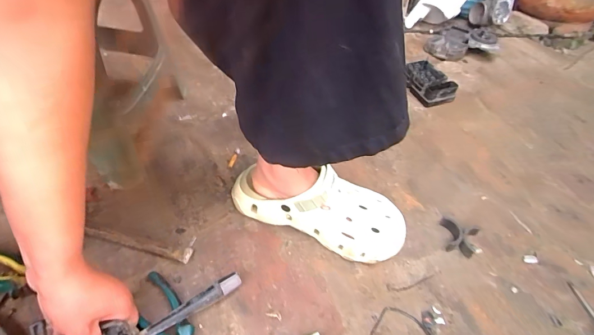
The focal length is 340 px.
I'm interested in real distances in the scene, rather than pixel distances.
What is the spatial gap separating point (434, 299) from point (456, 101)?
49.8 cm

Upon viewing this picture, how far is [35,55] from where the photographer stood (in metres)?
0.24

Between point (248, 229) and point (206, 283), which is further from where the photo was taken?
point (248, 229)

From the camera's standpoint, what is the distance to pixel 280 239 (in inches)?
20.20

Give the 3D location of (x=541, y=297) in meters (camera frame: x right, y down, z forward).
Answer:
(0.337, 0.179, 0.463)

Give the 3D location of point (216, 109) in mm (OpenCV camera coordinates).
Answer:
(-174, -126, 728)

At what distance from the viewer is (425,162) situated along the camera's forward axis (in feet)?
2.14

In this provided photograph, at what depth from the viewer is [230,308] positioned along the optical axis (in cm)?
43.9

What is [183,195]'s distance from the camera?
54.8 cm

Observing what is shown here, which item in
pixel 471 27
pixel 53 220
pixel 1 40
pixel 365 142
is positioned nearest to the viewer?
pixel 1 40

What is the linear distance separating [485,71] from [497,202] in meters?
0.47

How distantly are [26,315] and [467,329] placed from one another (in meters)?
0.56

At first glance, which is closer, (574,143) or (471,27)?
(574,143)

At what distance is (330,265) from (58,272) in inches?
12.89

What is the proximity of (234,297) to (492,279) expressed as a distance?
36.5cm

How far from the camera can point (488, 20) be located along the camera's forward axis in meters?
1.02

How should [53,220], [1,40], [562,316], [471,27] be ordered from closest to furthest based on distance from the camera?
[1,40], [53,220], [562,316], [471,27]

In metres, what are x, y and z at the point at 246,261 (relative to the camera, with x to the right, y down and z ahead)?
(-0.073, 0.136, 0.484)

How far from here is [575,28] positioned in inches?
41.79

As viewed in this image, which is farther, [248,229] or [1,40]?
[248,229]

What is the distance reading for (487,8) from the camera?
1.01m

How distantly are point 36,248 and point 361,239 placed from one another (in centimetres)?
36.0

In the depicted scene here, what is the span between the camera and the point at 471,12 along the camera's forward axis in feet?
3.52
